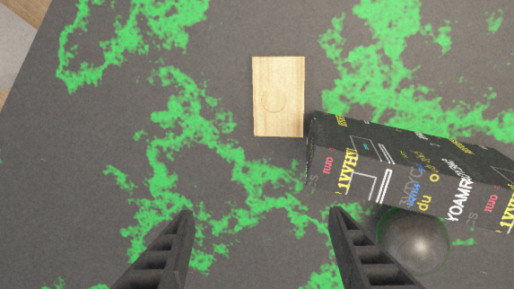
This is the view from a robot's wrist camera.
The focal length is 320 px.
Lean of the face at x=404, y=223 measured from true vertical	26°
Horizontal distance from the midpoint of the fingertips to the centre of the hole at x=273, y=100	21 mm
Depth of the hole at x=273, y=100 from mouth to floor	4 mm
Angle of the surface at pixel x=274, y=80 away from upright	90°
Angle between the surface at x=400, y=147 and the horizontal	90°
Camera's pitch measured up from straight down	22°
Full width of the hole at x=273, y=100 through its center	27 mm
